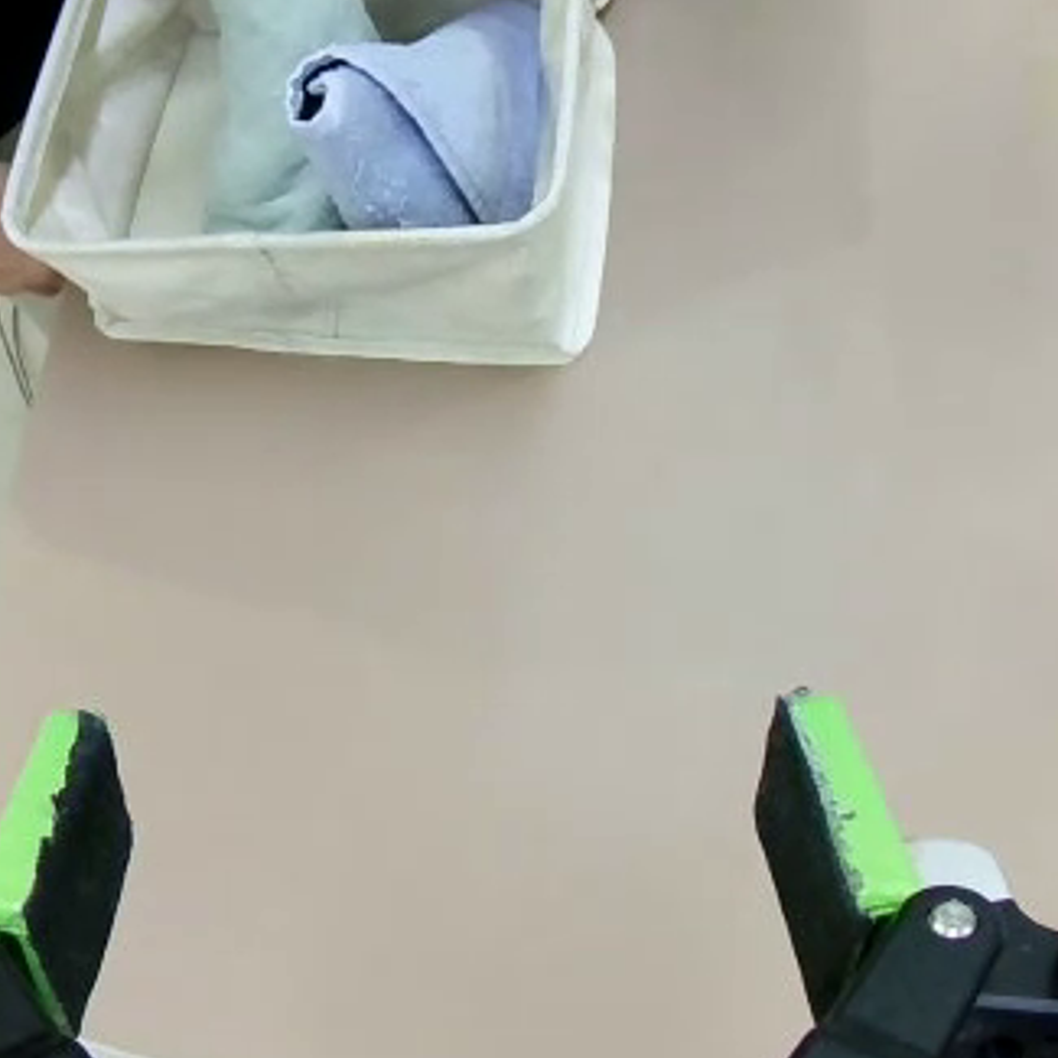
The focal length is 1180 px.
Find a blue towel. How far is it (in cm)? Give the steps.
Pixel: (421, 135)
Edges: (413, 46), (429, 227)
Size in pixels = √((429 − 413)² + (227 − 46)²) = 182 px
Physical size ≈ 8.3 cm
Distance from the camera = focal length × physical size ÷ size in pixels = 1180 × 8.3 ÷ 182 = 53.8 cm
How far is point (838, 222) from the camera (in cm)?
61.0
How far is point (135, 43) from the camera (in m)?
0.664
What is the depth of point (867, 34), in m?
0.645
